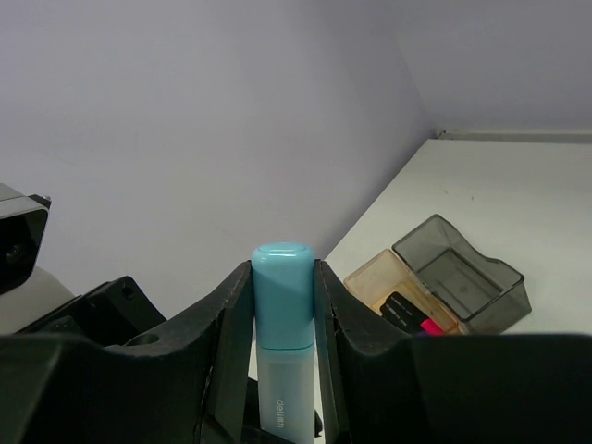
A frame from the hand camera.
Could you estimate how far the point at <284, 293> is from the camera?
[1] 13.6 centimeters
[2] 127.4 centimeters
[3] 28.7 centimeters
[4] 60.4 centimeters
1
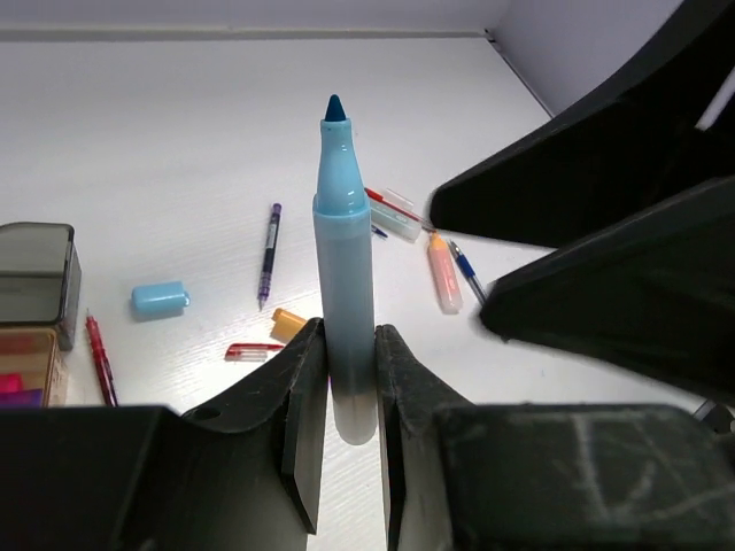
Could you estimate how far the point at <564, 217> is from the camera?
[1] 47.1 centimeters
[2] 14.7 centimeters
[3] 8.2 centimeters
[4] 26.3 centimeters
2
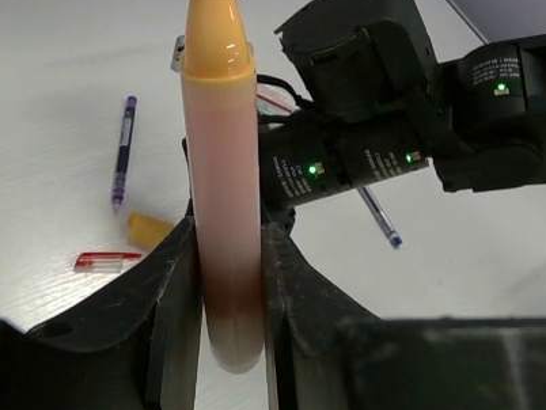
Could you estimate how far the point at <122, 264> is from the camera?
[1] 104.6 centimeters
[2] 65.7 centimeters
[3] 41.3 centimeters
3
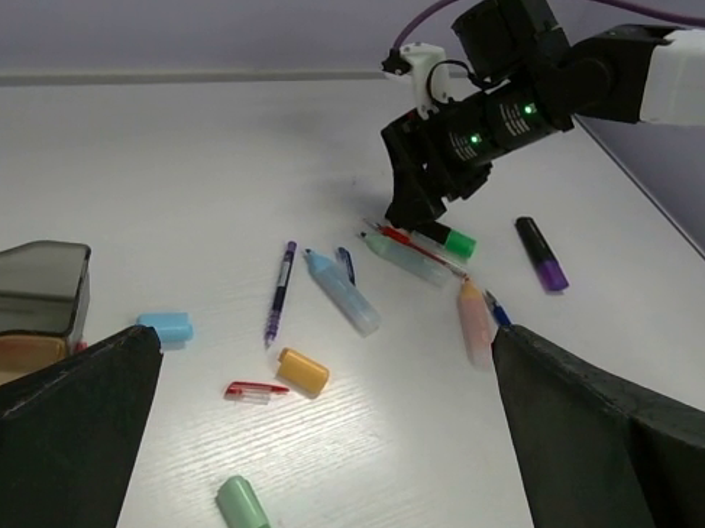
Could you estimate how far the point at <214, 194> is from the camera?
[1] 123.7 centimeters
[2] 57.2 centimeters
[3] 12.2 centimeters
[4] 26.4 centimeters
2
